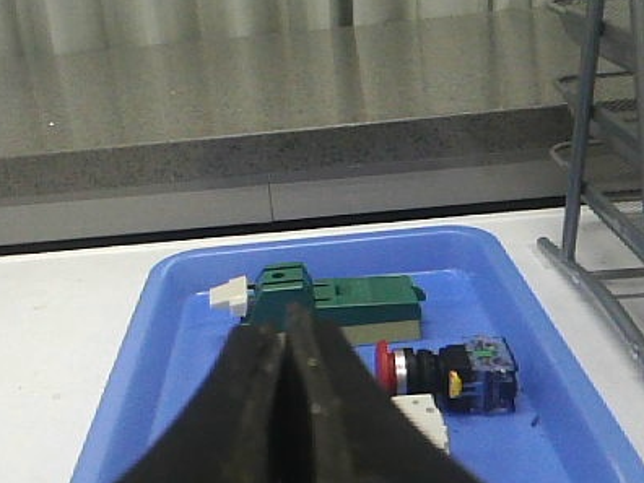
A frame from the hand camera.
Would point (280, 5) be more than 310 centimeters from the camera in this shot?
No
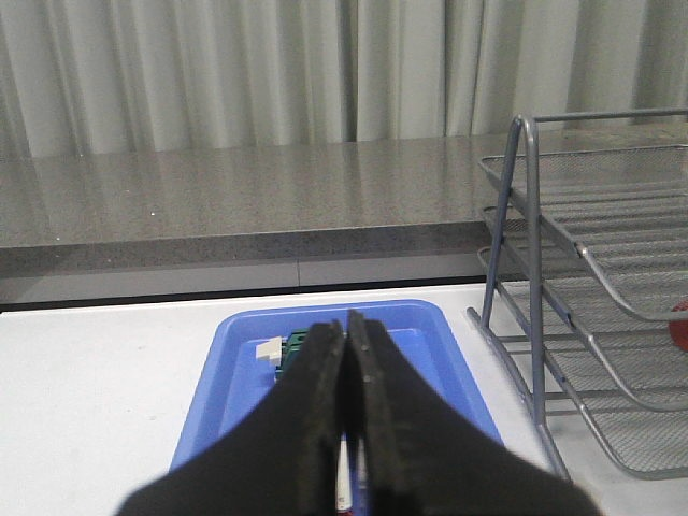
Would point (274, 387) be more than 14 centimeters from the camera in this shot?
No
